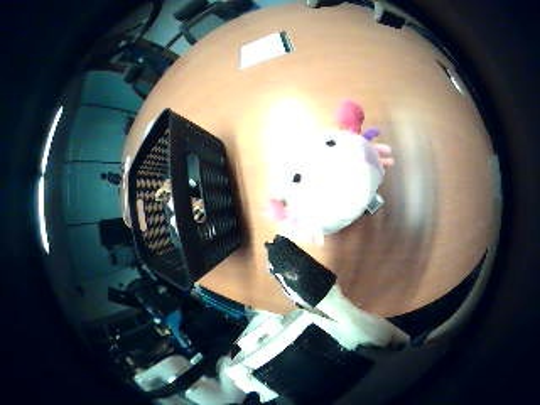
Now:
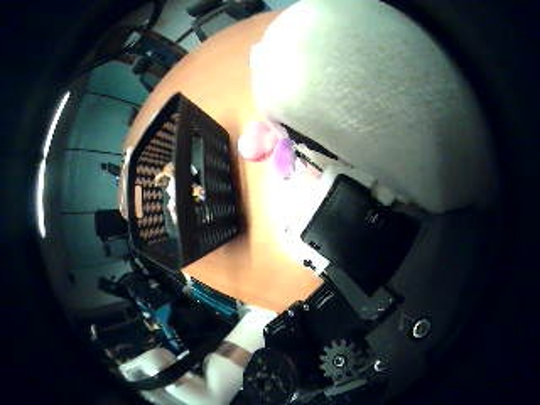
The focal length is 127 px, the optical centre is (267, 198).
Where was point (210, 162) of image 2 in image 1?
[207, 176]
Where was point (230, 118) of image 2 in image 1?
[225, 129]
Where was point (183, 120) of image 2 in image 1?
[175, 137]
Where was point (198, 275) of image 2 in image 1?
[205, 285]
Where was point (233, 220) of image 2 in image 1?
[236, 232]
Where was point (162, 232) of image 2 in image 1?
[168, 243]
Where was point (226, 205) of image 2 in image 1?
[227, 217]
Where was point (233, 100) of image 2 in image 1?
[227, 108]
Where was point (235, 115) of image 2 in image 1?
[230, 125]
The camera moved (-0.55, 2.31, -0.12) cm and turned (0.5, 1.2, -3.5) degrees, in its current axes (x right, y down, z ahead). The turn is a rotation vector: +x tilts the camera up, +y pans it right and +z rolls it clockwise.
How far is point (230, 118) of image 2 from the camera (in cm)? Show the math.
In image 1: (225, 129)
Lens distortion: too large to triangulate
Depth ≈ 26.6 cm
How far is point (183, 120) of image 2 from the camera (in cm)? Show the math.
In image 1: (175, 137)
Lens distortion: too large to triangulate
Depth ≈ 13.7 cm
